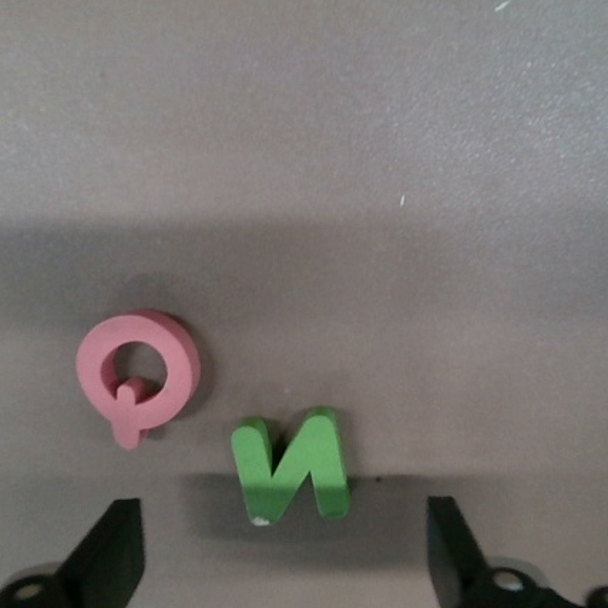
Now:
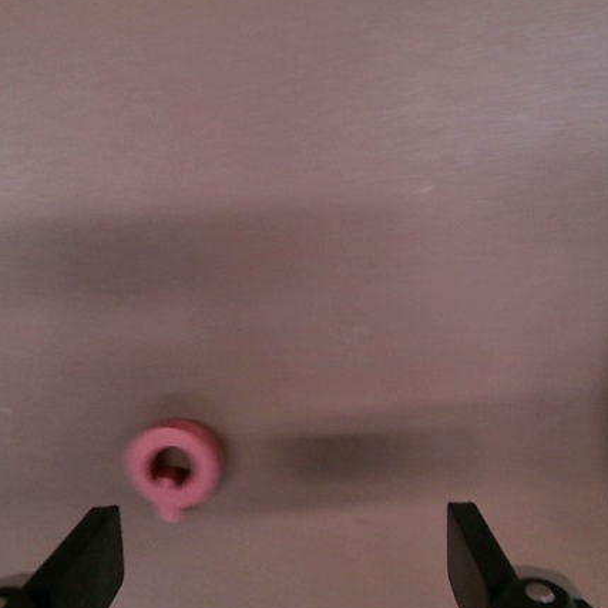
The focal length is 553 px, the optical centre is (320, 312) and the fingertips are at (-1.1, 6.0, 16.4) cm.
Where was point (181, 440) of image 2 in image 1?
[152, 336]
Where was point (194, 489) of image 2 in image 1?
[162, 405]
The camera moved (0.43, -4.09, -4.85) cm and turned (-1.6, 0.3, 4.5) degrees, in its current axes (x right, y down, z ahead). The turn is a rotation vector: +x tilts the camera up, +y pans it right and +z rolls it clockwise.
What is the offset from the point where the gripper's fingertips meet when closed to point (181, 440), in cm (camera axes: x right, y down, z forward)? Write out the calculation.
In image 1: (152, 336)
Lens distortion: small
Corrected for the turn = (152, 336) rotated by (1.6, -0.3, -4.5) degrees = (151, 334)
Shift in y = 334 - 440 = -106 px
Pixels from centre = 334 - 312 = 22 px
Depth = (focal length * move down - pixels from centre * move ahead) / shift = (553 * (-4.09) - 22 * (-4.85)) / (-106) = (-2261.77 - (-106.7)) / (-106) = -2155.07 / (-106) = 20.3 cm
Right of the camera = (x - centre x) * depth / focal length = (181 - 320) * 20.3 / 553 = -5.1 cm
Down from the camera = (y - centre y) * depth / focal length = (440 - 312) * 20.3 / 553 = 4.7 cm
From the fingertips = (right, down, depth) - fingertips = (-5.1, 4.7, 20.3) - (-1.1, 6.0, 16.4) = (-4.0, -1.3, 3.9) cm
Between the fingers? no
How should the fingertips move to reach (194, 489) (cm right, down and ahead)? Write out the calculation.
In image 1: (162, 405)
Lens distortion: small
Corrected for the turn = (162, 405) rotated by (1.6, -0.3, -4.5) degrees = (167, 401)
Shift in y = 401 - 489 = -88 px
Pixels from centre = 401 - 312 = 89 px
Depth = (focal length * move down - pixels from centre * move ahead) / shift = (553 * (-4.09) - 89 * (-4.85)) / (-88) = (-2261.77 - (-431.65)) / (-88) = -1830.12 / (-88) = 20.8 cm
Right of the camera = (x - centre x) * depth / focal length = (194 - 320) * 20.8 / 553 = -4.7 cm
Down from the camera = (y - centre y) * depth / focal length = (489 - 312) * 20.8 / 553 = 6.7 cm
From the fingertips = (right, down, depth) - fingertips = (-4.7, 6.7, 20.8) - (-1.1, 6.0, 16.4) = (-3.6, 0.7, 4.4) cm
Between the fingers? no
